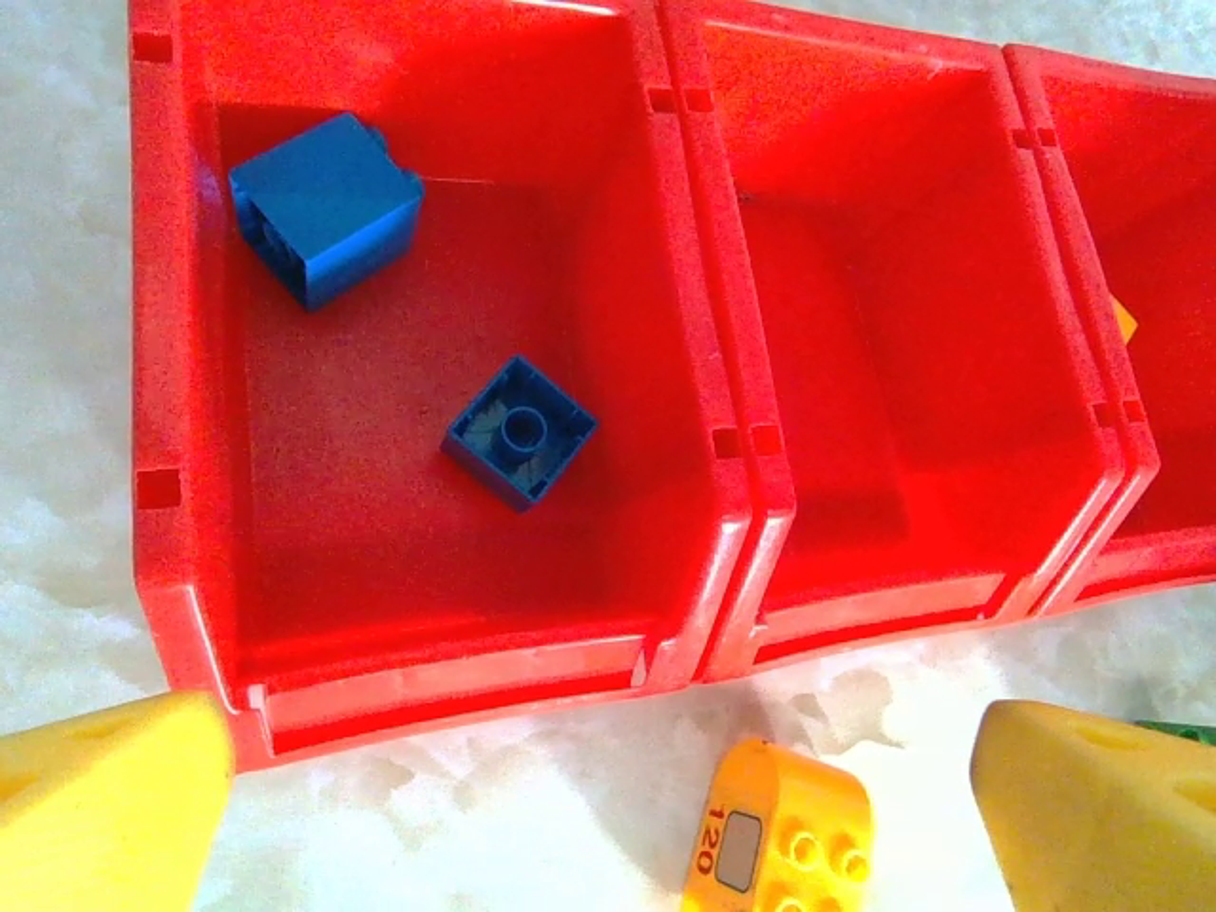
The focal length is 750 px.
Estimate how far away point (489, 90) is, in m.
0.21
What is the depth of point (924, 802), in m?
0.25
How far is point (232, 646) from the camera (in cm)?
15.5
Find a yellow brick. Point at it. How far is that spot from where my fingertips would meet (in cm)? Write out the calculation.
Where the fingertips would meet: at (601, 735), depth: about 9.4 cm
Yellow brick: at (779, 846), depth: about 19.1 cm
Forward = object depth - fingertip depth = 19.1 - 9.4 = 9.7 cm
Right of the fingertips: about 4.7 cm
Down from the fingertips: about 6.5 cm
Straight-line distance = sqrt(forward^2 + right^2 + down^2) = sqrt(9.7^2 + 4.7^2 + 6.5^2) = 12.6 cm
